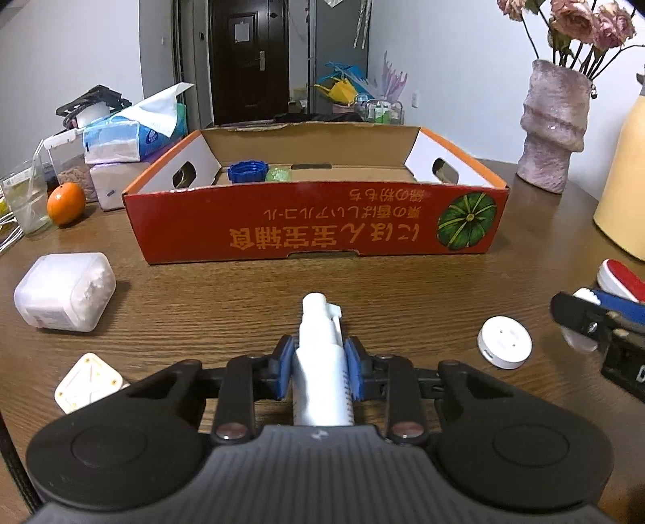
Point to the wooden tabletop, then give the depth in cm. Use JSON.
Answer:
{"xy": [210, 298], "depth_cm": 21.5}

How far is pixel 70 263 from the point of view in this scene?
18.0 cm

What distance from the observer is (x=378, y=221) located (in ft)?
0.77

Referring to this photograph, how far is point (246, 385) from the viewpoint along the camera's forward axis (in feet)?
0.27

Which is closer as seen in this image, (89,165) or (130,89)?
(89,165)

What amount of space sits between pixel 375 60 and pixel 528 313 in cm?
272.2

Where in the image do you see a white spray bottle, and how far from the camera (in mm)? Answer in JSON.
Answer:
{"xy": [321, 355], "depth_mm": 131}

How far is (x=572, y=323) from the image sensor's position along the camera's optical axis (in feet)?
0.40

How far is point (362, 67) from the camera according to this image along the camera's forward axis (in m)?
2.43

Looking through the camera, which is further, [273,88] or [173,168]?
[273,88]

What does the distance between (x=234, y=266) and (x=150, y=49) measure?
9.639ft

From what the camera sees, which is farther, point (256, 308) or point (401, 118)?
point (401, 118)

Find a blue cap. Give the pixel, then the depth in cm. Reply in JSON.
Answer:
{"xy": [247, 171], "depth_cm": 38.5}

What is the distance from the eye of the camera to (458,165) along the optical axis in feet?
1.00

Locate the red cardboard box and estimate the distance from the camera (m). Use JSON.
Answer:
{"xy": [315, 226], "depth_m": 0.233}

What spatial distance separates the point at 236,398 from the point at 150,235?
203 mm

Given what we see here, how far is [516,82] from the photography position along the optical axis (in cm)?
71.7

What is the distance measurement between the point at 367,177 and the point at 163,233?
0.924 feet

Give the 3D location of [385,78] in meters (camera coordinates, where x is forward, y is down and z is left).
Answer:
(1.974, -1.484, -0.502)

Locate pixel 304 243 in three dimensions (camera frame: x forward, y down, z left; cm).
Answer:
(24.4, -2.1, 1.4)

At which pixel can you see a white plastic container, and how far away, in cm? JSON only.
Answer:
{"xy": [65, 298], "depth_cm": 15.8}

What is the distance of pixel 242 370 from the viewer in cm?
9.1
